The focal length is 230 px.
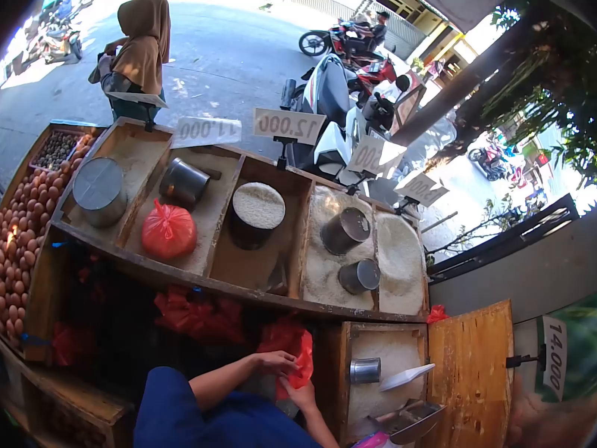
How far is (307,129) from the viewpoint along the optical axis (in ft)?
2.361

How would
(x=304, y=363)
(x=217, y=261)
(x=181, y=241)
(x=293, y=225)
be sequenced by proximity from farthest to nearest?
(x=293, y=225), (x=217, y=261), (x=181, y=241), (x=304, y=363)

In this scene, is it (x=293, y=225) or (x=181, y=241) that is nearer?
(x=181, y=241)

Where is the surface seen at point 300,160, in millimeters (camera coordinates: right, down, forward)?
(13, -464, 1635)

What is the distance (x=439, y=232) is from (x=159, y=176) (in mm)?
2915

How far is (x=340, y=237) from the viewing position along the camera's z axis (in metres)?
0.813

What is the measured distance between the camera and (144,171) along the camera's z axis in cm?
71.6

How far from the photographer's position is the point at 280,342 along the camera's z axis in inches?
28.84

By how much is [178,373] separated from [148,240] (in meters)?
0.426

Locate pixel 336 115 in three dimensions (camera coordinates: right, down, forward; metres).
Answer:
(0.284, -0.841, 1.617)

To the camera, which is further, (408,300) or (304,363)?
(408,300)

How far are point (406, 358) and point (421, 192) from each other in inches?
26.90

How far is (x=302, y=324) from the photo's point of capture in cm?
77.5

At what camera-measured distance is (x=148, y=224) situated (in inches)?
23.29

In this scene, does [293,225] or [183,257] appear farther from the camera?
[293,225]

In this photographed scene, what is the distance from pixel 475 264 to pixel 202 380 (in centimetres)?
115.8

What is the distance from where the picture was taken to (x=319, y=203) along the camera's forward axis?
0.871 metres

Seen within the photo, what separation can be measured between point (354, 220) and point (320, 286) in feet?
0.826

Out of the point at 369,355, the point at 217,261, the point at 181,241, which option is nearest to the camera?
the point at 181,241

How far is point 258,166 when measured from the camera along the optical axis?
910 mm

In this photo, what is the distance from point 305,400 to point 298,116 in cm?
81.0

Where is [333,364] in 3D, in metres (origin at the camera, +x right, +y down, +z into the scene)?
(0.116, 0.473, 0.663)

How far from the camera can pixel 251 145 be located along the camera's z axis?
1.902 meters
